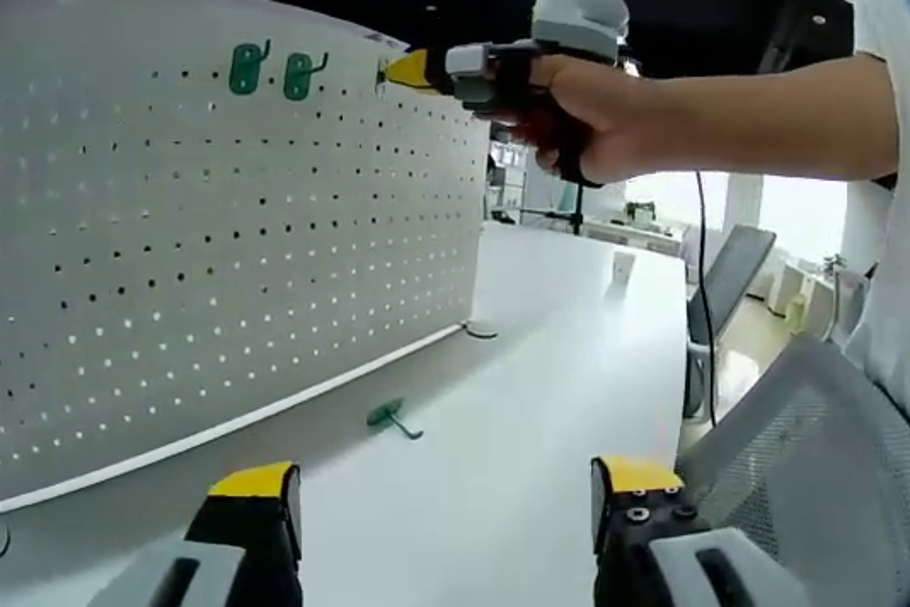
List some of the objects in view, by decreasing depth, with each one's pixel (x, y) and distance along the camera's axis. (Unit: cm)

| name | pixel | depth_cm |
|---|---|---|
| gray mesh chair | [738, 261] | 79.1 |
| green hook | [387, 413] | 33.5 |
| green hook | [299, 72] | 25.0 |
| green hook | [247, 60] | 20.9 |

